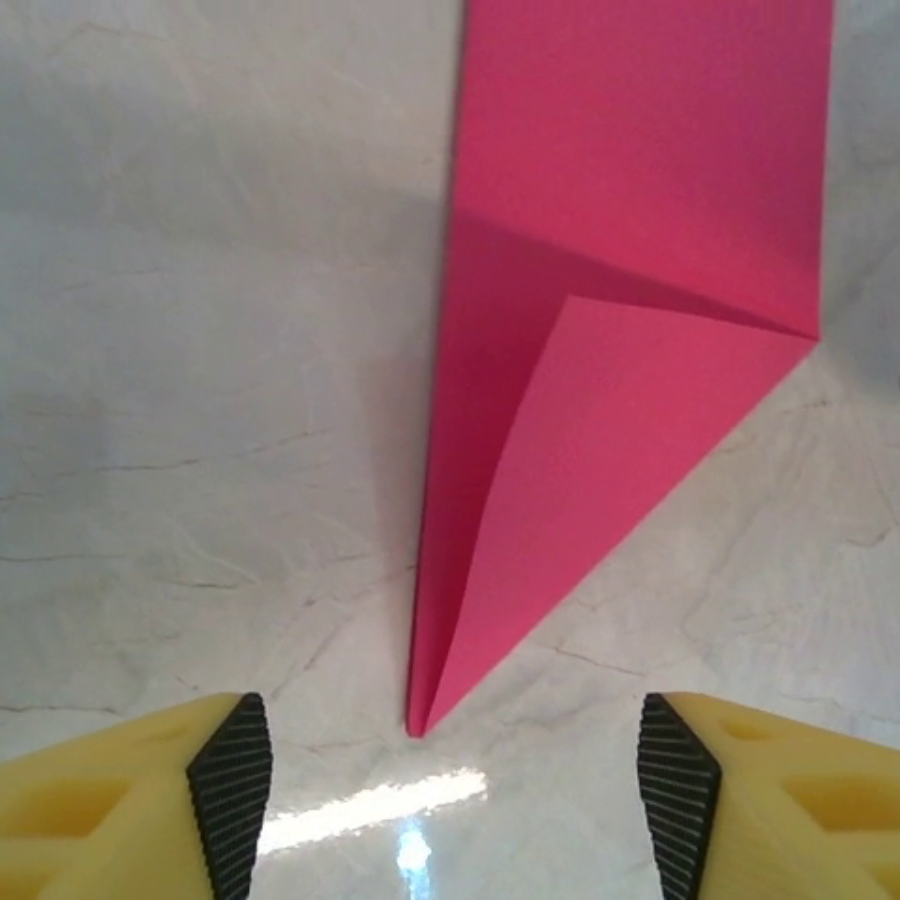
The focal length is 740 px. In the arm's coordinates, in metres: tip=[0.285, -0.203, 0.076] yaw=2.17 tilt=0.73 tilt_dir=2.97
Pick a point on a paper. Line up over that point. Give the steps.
Paper: at (630, 300)
Going straight down, the gripper lands at: (290, 646)
Gap right in the picture ≈ 0.087 m
Gap up in the picture ≈ 0.078 m
Picture right, in the arm's axes = (cos(yaw), sin(yaw)) = (cos(2.17), sin(2.17)) = (-0.564, 0.826)
Picture up, in the arm's axes = (-sin(yaw), cos(yaw)) = (-0.826, -0.564)
Move = gap right × picture right + gap up × picture up = 0.087 × (-0.564, 0.826) + 0.078 × (-0.826, -0.564) = (-0.113, 0.028) m
Target = tip + move = (0.285, -0.203) + (-0.113, 0.028) = (0.172, -0.175) m
Distance to move = √((-0.113)² + 0.028²) = 0.116 m
Lined up to begin with (within 0.02 m)? 0.116 ≥ 0.02, so no
